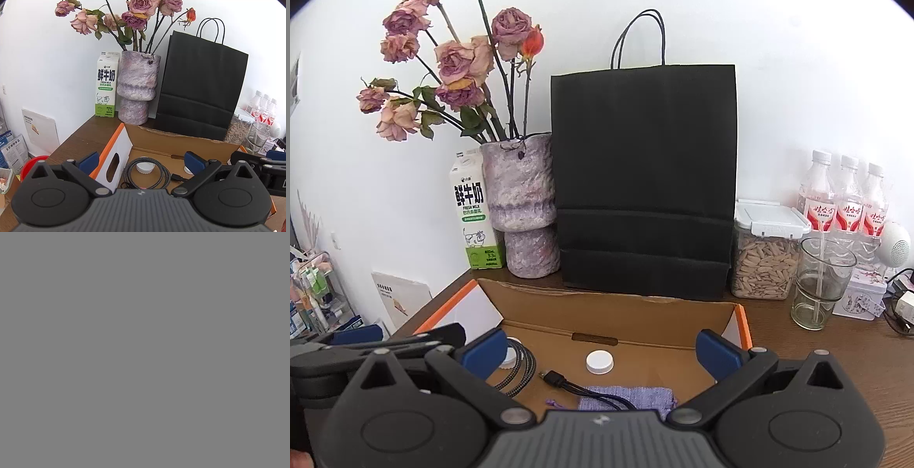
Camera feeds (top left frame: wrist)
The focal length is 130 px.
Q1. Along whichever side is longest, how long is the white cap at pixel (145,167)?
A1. approximately 0.037 meters

